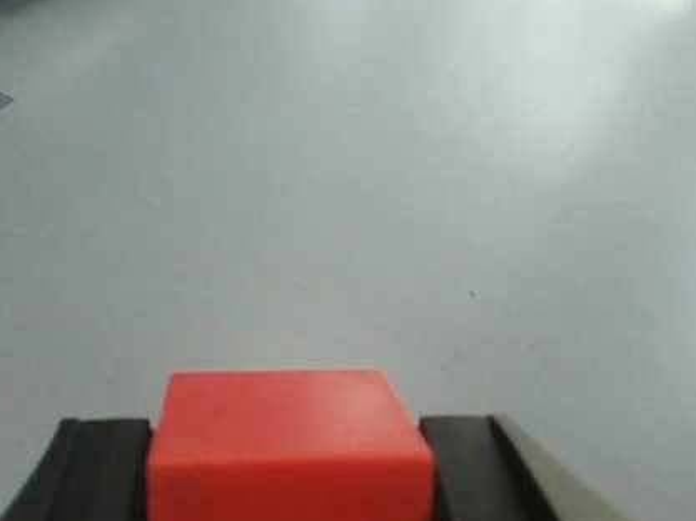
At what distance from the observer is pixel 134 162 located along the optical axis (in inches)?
66.64

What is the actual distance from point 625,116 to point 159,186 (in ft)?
3.925

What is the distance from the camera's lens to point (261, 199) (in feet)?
5.492

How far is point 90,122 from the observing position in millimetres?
1769

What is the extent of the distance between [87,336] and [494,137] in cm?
108.0

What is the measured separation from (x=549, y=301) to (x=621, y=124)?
28.16 inches

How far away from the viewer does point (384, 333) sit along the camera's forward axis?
4.808ft

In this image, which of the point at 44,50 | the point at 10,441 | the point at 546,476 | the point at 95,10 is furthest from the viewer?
the point at 95,10

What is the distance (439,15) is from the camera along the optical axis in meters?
2.396

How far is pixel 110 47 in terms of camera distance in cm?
200.7

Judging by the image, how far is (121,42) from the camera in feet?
6.670

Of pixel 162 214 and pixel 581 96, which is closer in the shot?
pixel 162 214

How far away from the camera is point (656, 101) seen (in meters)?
2.212

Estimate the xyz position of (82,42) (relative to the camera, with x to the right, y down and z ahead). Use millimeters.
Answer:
(-658, -543, 2007)

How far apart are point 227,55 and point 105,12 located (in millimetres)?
364

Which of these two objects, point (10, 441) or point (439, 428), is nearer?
point (439, 428)

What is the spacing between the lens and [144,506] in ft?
0.332

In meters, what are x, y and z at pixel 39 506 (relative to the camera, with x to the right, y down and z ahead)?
(-0.037, 0.030, 0.098)

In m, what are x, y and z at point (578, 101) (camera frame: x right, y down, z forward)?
(0.582, -0.407, 2.160)

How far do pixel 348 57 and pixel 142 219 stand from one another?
2.722ft

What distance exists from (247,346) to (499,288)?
51.1 centimetres

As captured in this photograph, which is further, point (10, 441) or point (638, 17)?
point (638, 17)

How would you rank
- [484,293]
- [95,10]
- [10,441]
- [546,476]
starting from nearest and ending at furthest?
1. [546,476]
2. [10,441]
3. [484,293]
4. [95,10]
